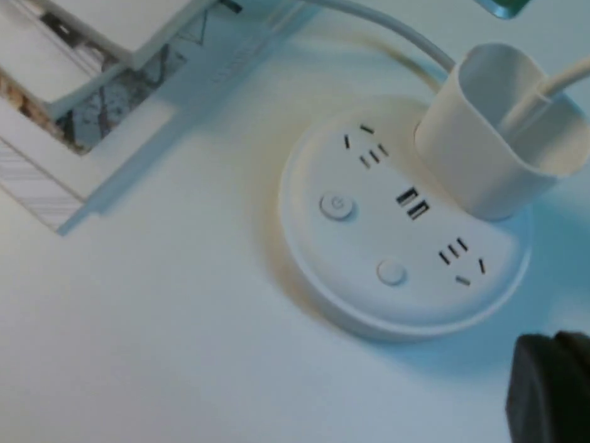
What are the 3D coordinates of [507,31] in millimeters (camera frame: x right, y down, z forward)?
(135, -121, 358)

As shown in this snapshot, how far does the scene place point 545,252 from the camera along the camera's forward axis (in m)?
0.312

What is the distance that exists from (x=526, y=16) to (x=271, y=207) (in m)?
0.215

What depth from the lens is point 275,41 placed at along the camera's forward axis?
0.330m

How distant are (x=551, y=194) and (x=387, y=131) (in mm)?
113

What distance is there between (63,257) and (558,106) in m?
0.234

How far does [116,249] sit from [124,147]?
2.09 inches

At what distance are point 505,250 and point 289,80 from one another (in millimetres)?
150

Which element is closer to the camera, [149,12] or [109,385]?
[109,385]

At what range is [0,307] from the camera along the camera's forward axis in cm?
26.6

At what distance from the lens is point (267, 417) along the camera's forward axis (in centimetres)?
26.5

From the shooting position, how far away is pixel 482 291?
0.879 ft

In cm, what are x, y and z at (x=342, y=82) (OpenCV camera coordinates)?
(2.7, -8.0, 32.8)

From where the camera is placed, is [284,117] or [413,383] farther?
[284,117]

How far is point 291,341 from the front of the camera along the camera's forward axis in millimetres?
278

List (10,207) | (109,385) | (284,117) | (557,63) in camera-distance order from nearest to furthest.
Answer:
(109,385) → (10,207) → (284,117) → (557,63)

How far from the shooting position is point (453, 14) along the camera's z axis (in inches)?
14.01

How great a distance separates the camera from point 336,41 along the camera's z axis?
1.100ft

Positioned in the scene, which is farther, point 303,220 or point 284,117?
point 284,117

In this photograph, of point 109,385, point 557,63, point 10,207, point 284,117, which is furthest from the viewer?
point 557,63

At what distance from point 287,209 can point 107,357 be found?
10.5 cm

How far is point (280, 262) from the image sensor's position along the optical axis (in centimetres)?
29.0

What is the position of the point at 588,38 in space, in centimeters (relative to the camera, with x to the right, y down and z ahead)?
(19.2, -12.0, 36.4)
